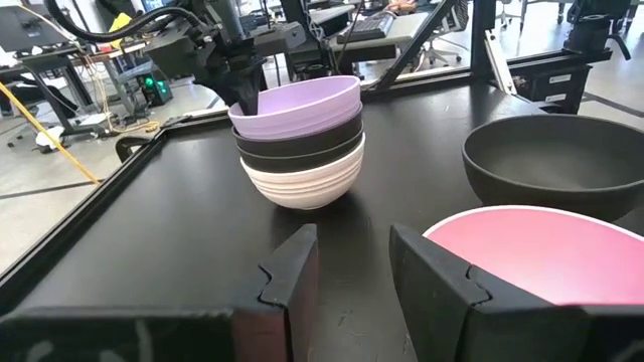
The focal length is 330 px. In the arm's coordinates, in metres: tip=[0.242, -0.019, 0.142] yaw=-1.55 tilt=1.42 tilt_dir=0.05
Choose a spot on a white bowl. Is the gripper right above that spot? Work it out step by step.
White bowl: pixel (305, 181)
Spot straight below the gripper: below the image
Gap right in the image ≈ -0.046 m
Gap up in the image ≈ 0.213 m
Image right, in the arm's axes = (cos(yaw), sin(yaw)) = (cos(-1.55), sin(-1.55)) = (0.021, -1.000)
Image up, in the arm's axes = (-sin(yaw), cos(yaw)) = (1.000, 0.021)
Move = gap right · image right + gap up · image up = -0.046 · (0.021, -1.000) + 0.213 · (1.000, 0.021) = (0.212, 0.050) m
Target = tip + move = (0.242, -0.019) + (0.212, 0.050) = (0.454, 0.031) m
Distance to move = √(0.212² + 0.050²) = 0.218 m
Lined up (within 0.02 m)? 0.218 ≥ 0.02, so no
